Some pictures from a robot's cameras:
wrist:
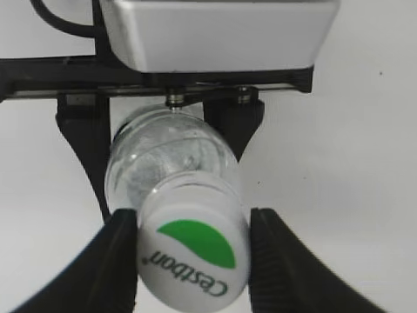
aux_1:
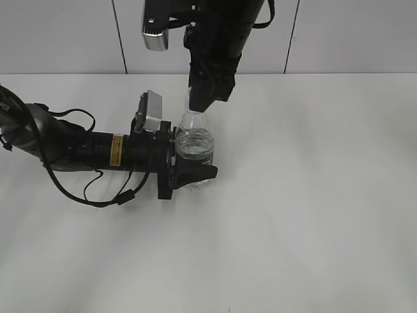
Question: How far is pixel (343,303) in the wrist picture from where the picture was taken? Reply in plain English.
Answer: The depth is 8 centimeters.

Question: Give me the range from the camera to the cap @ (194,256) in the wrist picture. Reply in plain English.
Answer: It's roughly 11 centimeters from the lens.

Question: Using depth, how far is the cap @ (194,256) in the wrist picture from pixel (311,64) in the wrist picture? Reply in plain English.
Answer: Around 8 centimeters.

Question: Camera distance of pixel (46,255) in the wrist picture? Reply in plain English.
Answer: 27 centimeters from the camera.

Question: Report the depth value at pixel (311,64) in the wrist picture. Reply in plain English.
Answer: 14 centimeters from the camera.

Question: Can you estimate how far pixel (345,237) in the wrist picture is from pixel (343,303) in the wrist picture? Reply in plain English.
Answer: About 24 centimeters.

